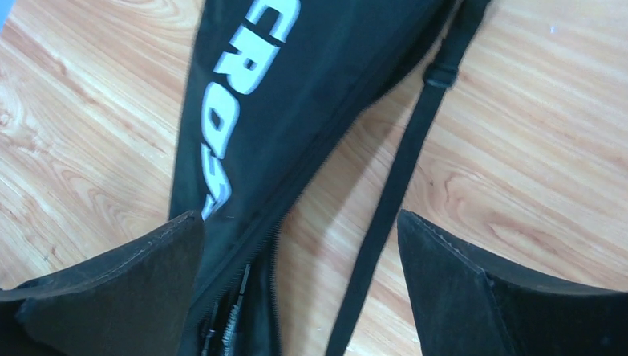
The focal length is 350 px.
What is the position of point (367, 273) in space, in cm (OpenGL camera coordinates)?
(4.3, -7.7, -28.1)

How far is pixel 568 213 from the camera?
24.9cm

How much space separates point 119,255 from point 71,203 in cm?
33.3

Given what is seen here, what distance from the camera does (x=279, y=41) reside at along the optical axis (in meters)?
0.256

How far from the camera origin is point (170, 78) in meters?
0.333

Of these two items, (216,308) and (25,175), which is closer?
(216,308)

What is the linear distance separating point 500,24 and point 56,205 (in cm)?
45.7

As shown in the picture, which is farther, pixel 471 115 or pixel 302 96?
pixel 471 115

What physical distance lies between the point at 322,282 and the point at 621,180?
0.226 metres

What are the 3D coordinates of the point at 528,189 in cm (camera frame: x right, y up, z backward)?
(15.6, -0.8, -25.5)

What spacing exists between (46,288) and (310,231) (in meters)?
0.231

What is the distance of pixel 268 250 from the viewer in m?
0.288

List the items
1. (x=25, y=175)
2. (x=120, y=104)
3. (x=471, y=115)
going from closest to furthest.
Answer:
(x=471, y=115) → (x=120, y=104) → (x=25, y=175)

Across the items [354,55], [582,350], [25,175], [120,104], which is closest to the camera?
[582,350]

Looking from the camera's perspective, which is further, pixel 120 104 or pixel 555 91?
pixel 120 104

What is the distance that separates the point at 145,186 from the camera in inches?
13.19

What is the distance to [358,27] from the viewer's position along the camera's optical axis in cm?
23.9

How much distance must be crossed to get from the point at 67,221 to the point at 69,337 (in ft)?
1.204

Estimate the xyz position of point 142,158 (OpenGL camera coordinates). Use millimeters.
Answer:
(-172, 19, -337)

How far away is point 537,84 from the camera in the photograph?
25.6 cm

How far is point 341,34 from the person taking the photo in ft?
0.792

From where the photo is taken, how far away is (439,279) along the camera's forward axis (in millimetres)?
104

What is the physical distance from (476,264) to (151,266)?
0.088m
